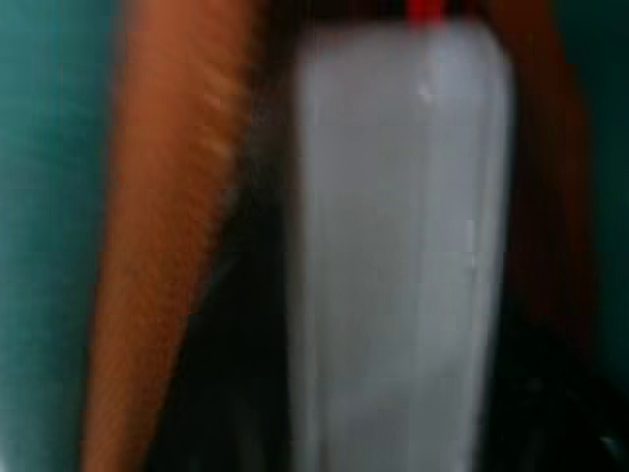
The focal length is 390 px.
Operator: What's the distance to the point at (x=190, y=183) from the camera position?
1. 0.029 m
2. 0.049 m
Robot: 2
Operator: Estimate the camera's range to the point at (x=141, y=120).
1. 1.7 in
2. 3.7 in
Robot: 1
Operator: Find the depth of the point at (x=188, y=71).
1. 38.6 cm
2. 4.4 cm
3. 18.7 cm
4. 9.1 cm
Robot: 2
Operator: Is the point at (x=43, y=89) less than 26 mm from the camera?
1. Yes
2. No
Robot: 2
